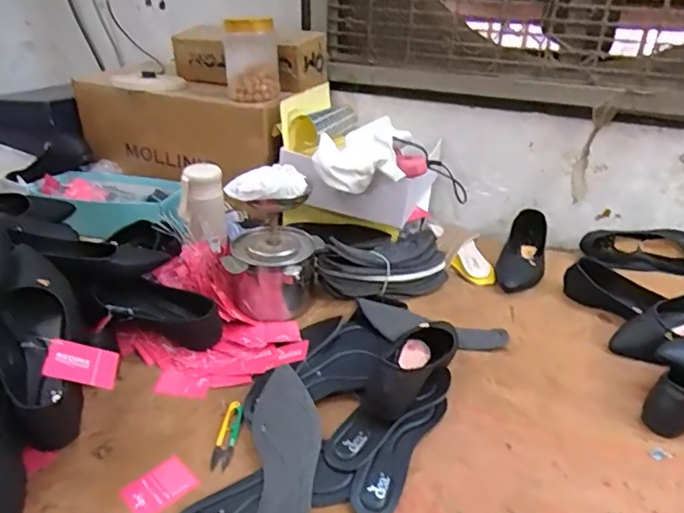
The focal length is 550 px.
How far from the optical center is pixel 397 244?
3.424ft

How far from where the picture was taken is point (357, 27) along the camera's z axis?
1.124 meters

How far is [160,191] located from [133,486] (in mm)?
696

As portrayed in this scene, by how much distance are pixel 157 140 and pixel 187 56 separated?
0.214 m

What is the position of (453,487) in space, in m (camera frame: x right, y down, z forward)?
(0.129, 0.266, 0.633)

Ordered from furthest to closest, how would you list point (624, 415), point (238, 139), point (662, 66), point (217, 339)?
1. point (238, 139)
2. point (662, 66)
3. point (217, 339)
4. point (624, 415)

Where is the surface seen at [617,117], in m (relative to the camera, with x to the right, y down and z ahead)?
(0.513, -0.258, 1.023)

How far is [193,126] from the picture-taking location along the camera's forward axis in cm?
125.6

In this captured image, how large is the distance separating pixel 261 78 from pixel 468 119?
1.438 feet

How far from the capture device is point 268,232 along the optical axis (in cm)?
93.2

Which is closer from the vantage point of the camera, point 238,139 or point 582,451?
point 582,451

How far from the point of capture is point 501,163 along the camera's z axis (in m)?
1.187

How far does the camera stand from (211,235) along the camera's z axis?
3.505ft

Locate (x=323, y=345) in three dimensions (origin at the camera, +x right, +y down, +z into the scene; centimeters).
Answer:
(-2.8, 13.2, 81.2)

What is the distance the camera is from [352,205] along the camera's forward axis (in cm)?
105.4

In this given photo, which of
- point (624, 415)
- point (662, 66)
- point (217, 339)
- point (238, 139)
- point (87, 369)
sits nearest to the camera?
point (87, 369)

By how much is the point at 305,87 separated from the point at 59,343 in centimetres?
73.1

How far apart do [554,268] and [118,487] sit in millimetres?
871

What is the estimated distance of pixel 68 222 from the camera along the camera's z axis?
0.990m

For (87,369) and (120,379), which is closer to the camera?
(87,369)

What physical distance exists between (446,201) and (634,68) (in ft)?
1.458

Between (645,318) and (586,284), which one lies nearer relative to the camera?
(645,318)

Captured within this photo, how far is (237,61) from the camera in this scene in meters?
1.071
